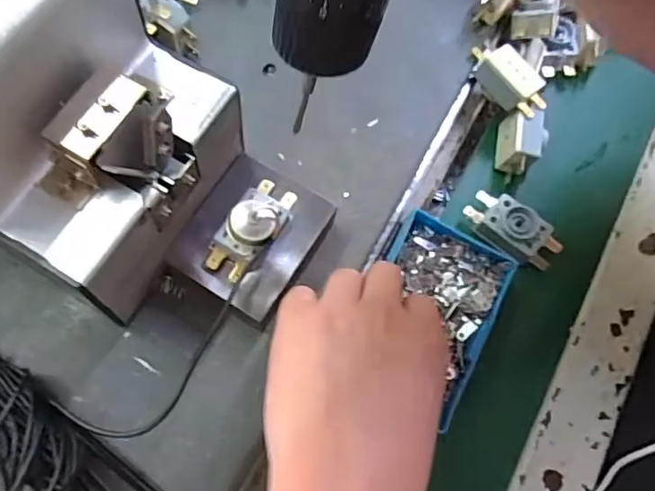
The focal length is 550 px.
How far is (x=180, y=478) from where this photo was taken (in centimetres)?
28.0

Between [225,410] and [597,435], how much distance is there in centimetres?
21.3

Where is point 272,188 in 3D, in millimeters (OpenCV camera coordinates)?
(-32, -33, 315)

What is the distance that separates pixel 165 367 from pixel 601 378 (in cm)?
25.6

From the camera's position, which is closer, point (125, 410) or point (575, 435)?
point (125, 410)

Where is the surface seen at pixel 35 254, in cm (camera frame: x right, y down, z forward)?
(-13.2, 0.4, 23.5)

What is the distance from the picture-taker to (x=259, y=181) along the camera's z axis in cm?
31.8

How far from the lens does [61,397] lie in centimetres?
29.0

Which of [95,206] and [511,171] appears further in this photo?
[511,171]

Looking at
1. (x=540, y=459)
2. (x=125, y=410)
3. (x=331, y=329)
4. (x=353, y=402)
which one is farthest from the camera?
(x=540, y=459)

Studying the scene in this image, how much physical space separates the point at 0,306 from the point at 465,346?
27.2 cm

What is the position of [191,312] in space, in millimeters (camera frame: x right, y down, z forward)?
(-78, 38, 308)

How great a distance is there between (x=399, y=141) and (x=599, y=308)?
16.1 centimetres

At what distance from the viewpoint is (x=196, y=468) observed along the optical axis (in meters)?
0.282

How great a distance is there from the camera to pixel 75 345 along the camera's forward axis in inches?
11.74

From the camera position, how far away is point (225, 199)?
311 millimetres

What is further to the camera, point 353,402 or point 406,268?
point 406,268

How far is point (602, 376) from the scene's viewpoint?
357 mm

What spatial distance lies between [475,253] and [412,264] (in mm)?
39

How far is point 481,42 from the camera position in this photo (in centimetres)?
40.5

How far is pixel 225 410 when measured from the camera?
0.293 meters

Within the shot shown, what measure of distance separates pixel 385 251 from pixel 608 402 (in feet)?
0.507

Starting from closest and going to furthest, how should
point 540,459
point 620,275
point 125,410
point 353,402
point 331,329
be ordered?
point 353,402 → point 331,329 → point 125,410 → point 540,459 → point 620,275
